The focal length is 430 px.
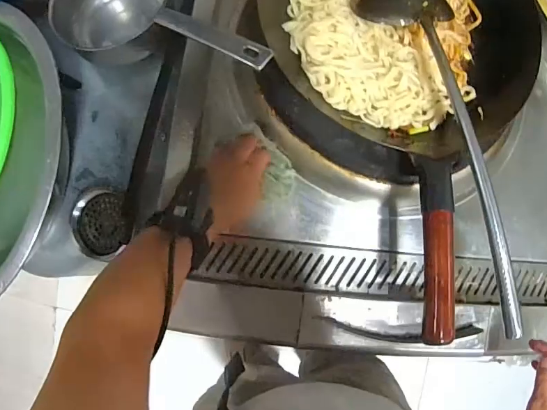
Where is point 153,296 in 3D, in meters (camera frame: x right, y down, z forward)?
(-0.094, 0.073, 0.323)

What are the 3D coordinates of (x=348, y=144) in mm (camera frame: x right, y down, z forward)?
(88, -69, 488)

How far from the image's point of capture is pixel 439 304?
39.9cm

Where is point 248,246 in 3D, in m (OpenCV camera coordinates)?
(-0.032, 0.053, 0.551)

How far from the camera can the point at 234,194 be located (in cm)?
52.1

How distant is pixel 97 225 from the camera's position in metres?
0.514

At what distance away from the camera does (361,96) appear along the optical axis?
1.569ft

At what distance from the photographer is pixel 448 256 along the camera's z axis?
0.408 metres

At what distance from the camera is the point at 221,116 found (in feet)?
1.852

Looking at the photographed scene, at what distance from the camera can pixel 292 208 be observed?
0.545 m

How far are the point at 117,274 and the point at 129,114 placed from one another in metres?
0.294

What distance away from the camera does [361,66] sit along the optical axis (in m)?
0.479

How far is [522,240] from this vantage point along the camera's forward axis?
0.531m
